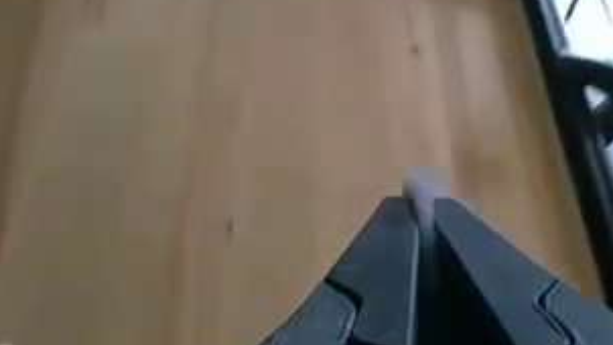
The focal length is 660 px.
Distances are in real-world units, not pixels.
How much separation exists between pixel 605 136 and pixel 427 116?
155mm

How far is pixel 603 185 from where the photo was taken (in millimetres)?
416

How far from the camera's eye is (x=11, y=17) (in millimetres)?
323

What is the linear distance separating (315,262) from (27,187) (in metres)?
0.130

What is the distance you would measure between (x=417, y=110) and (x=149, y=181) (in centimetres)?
17.4

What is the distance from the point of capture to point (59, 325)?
0.262 metres

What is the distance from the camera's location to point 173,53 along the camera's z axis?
0.350 metres

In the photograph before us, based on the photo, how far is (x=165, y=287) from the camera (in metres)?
0.285

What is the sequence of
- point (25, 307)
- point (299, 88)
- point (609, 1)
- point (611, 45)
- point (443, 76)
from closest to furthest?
point (25, 307) → point (299, 88) → point (443, 76) → point (611, 45) → point (609, 1)

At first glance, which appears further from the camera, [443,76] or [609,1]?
[609,1]

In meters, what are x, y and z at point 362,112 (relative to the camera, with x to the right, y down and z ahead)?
(0.033, -0.035, 0.383)

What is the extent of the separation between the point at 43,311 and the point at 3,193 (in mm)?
53

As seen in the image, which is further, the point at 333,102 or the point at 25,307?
the point at 333,102

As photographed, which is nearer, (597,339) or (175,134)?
(597,339)

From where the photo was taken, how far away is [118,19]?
0.347 metres

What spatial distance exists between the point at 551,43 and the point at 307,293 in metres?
0.294

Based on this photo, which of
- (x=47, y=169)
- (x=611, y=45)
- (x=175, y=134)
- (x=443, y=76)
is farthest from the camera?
(x=611, y=45)

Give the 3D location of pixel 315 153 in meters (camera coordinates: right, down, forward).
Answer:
(0.006, -0.011, 0.353)

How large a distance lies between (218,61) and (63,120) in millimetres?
89

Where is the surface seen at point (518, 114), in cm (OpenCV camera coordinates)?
(14.7, -4.0, 44.1)

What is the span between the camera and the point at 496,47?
0.471 meters

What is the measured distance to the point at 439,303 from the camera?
0.287 ft

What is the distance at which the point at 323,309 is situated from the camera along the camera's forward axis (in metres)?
0.069
